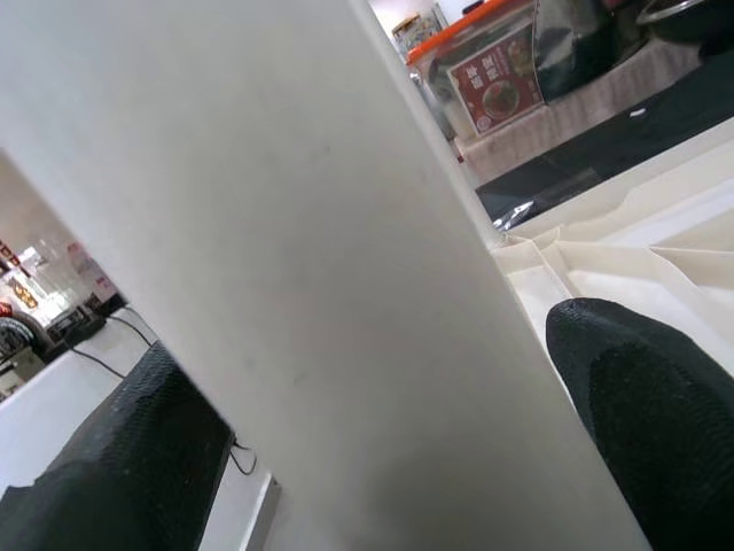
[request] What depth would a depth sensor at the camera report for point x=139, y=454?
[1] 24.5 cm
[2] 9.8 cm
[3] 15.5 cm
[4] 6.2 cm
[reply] [4] 6.2 cm
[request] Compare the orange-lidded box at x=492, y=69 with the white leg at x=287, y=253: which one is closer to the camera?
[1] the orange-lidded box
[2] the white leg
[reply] [2] the white leg
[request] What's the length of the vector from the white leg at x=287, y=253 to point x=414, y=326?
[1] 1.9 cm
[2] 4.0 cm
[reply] [1] 1.9 cm
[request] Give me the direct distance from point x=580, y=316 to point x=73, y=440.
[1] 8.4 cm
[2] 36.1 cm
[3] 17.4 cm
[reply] [1] 8.4 cm
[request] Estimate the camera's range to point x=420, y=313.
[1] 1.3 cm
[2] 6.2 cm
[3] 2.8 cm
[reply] [2] 6.2 cm
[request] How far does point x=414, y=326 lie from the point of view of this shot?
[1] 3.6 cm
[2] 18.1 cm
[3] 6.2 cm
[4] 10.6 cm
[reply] [3] 6.2 cm
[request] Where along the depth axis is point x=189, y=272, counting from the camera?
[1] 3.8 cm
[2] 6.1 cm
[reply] [2] 6.1 cm
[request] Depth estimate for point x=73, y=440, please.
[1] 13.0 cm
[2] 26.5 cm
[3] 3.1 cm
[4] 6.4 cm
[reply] [4] 6.4 cm
